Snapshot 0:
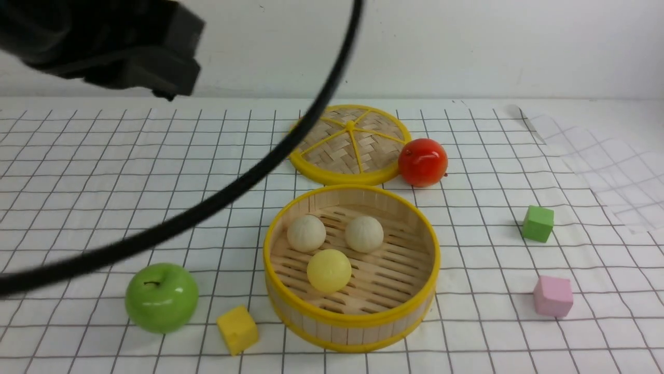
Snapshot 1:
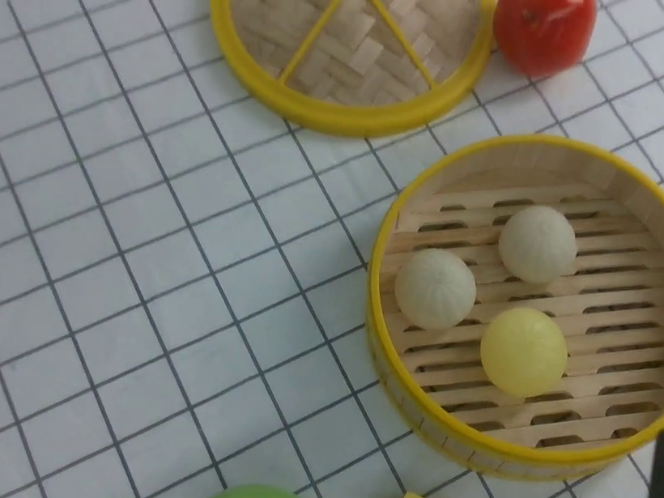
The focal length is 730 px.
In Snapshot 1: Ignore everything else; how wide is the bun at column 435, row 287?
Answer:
About 5.0 cm
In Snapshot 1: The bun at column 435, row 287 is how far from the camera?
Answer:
About 44.7 cm
